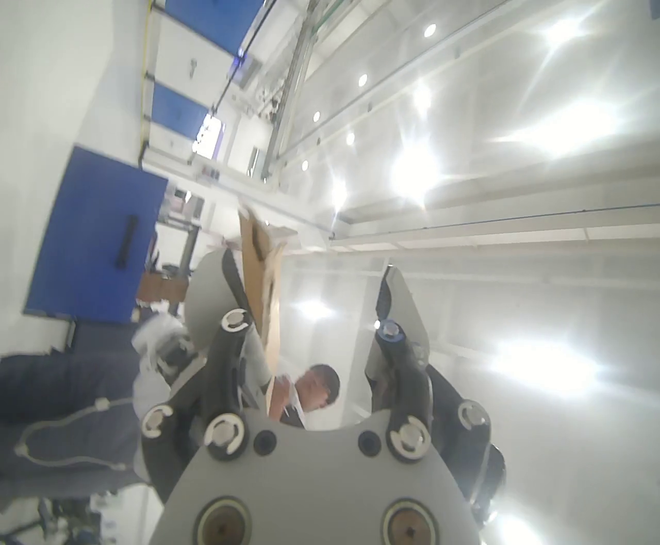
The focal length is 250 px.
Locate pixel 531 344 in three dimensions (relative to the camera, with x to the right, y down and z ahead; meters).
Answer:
(3.350, 1.141, 3.753)

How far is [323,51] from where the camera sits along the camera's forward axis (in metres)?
5.796

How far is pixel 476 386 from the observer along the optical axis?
3903 mm

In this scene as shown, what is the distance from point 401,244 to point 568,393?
376.1 centimetres

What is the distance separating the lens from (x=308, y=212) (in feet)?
21.763

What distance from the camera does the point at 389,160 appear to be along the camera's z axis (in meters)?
5.299

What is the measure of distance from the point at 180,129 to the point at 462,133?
5.474m

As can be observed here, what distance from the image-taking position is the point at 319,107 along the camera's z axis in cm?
598.0

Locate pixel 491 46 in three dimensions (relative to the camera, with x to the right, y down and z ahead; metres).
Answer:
(2.494, -3.299, 3.285)

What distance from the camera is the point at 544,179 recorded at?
375.3cm

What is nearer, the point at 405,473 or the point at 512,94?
the point at 405,473

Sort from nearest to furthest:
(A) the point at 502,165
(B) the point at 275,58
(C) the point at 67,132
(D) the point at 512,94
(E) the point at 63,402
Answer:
(C) the point at 67,132
(E) the point at 63,402
(D) the point at 512,94
(A) the point at 502,165
(B) the point at 275,58

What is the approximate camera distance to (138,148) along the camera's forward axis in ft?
16.902

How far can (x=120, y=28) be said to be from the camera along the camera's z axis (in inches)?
84.89

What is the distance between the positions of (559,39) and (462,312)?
4183mm

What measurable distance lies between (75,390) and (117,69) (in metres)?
3.677

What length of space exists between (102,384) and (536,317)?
521.3cm

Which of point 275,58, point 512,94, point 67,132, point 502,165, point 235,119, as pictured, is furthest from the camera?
point 235,119

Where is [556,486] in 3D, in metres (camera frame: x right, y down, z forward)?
(2.943, 2.679, 2.701)

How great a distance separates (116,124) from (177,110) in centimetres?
151.8

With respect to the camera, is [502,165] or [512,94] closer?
[512,94]

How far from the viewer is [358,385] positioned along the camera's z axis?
5.064 m

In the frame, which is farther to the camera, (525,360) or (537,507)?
(525,360)
